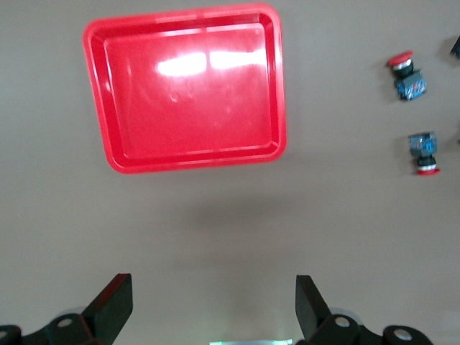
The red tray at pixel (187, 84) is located 41 cm from the end effector's fingertips.
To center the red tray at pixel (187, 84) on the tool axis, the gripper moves 7 cm left and 20 cm up.
